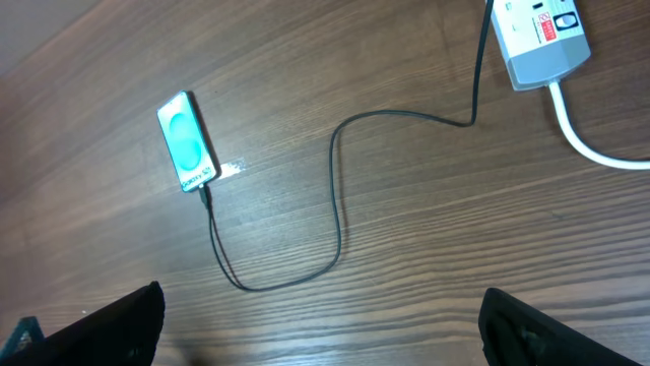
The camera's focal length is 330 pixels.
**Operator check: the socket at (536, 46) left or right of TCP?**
Right.

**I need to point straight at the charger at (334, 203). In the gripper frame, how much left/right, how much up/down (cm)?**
Right by 1.4 cm and down by 12.4 cm.

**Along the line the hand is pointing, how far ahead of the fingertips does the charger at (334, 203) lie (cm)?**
Roughly 29.3 cm.

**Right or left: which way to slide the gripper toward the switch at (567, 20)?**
Right.

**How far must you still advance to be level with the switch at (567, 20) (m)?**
Roughly 0.273 m.

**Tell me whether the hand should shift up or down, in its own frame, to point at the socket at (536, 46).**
Up.

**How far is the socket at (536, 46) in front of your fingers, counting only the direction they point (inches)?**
Roughly 10.5 in.

